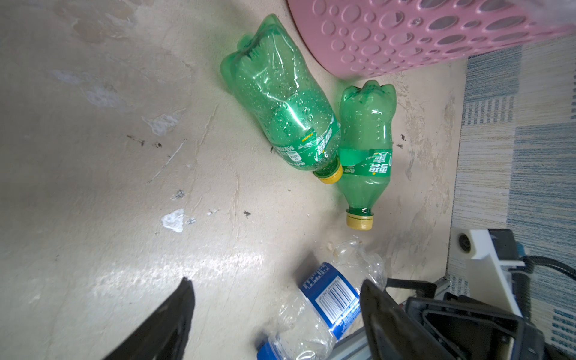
Q1. Checking: how far is pixel (286, 292) from my camera right now? A rough figure will do. Say it as you would aloud.
A1. twenty-three centimetres

Q2. What is the range offset of pixel (394, 192) behind pixel (266, 106)? A rough figure will do. Say it as you would aloud.
A2. twenty-two centimetres

Q3. How far is pixel (286, 292) from pixel (394, 192)? A rough figure will do. Say it as you would aloud.
A3. twenty-six centimetres

Q4. Pixel (379, 26) or pixel (367, 60), farther from camera?
A4. pixel (367, 60)

Q5. Of the two, pixel (389, 123) and pixel (209, 150), which one is farther back?
A5. pixel (389, 123)

Q6. Can you estimate how far pixel (367, 60) is from pixel (389, 123)? A rough figure will do. Say it as you would aloud.
A6. seven centimetres

